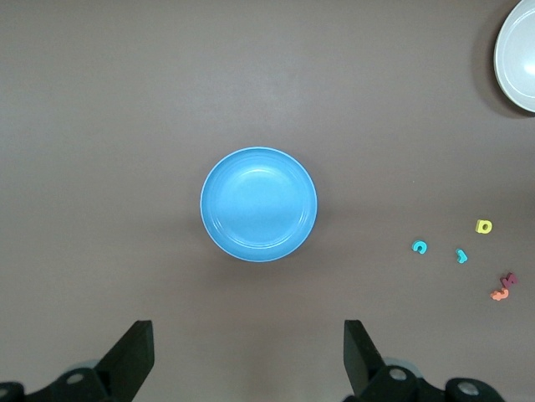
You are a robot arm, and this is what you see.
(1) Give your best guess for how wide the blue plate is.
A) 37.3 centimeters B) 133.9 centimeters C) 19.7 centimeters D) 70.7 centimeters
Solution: C
